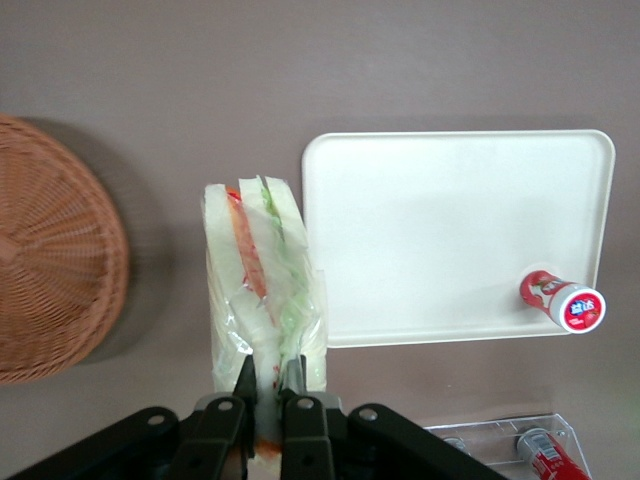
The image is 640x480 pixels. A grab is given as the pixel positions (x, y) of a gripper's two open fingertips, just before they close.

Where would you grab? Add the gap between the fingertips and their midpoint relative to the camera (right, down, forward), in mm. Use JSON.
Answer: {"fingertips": [[546, 328], [582, 274]], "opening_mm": 76, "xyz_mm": [290, 68, 463]}

